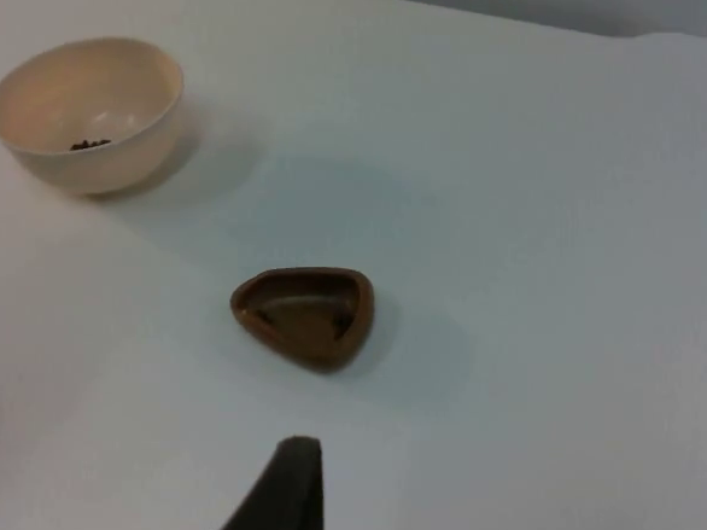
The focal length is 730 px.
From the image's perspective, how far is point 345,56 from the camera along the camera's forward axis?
2.309 ft

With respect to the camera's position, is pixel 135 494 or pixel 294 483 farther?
pixel 135 494

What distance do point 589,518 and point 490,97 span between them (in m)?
0.384

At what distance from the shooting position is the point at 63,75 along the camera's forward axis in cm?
60.4

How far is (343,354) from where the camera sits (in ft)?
1.467

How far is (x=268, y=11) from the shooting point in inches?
30.09

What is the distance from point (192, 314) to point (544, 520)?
0.257 metres

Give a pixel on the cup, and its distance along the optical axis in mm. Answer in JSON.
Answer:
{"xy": [303, 316], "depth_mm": 486}

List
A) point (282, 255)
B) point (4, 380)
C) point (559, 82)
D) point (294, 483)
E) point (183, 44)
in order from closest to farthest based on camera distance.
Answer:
1. point (294, 483)
2. point (4, 380)
3. point (282, 255)
4. point (559, 82)
5. point (183, 44)

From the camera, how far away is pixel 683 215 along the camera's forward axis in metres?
0.541

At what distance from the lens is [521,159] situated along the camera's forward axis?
592 mm

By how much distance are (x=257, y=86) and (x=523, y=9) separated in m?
0.287

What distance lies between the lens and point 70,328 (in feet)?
1.616

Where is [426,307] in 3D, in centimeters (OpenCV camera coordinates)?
(4.9, 2.8, 49.2)

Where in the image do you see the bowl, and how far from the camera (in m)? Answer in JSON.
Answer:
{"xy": [86, 112], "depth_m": 0.620}

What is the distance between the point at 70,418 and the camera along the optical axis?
446 mm

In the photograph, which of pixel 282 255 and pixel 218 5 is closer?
pixel 282 255

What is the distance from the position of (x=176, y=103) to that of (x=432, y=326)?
0.830 ft

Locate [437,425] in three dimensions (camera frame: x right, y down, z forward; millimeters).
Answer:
(49, 95, 431)
